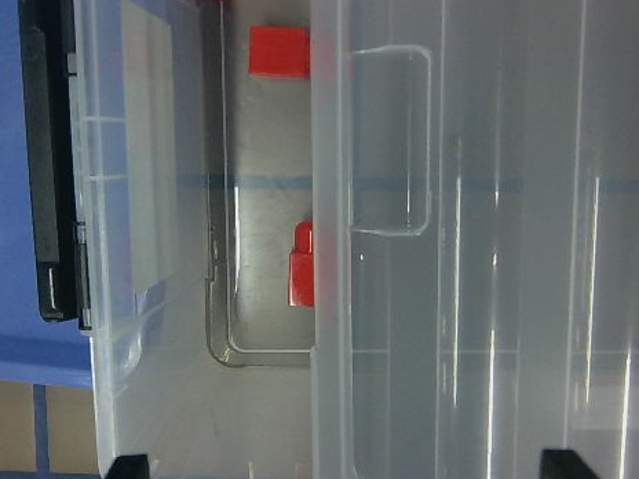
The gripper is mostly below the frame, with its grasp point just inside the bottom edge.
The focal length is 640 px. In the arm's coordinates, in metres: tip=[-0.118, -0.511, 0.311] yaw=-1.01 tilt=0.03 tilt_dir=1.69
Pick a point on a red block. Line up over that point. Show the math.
Red block: at (277, 48)
Where the gripper would land: (324, 272)
Error right in the picture ≈ -0.028 m
Error up in the picture ≈ 0.153 m
Picture right, in the arm's axes = (cos(yaw), sin(yaw)) = (cos(-1.01), sin(-1.01)) = (0.532, -0.847)
Picture up, in the arm's axes = (-sin(yaw), cos(yaw)) = (0.847, 0.532)
Move = error right × picture right + error up × picture up = -0.028 × (0.532, -0.847) + 0.153 × (0.847, 0.532) = (0.115, 0.105) m
Goal = tip + move = (-0.118, -0.511) + (0.115, 0.105) = (-0.003, -0.406) m
Length of the move = √(0.115² + 0.105²) = 0.156 m
Lined up before the move (within 0.02 m)? 0.156 ≥ 0.02, so no
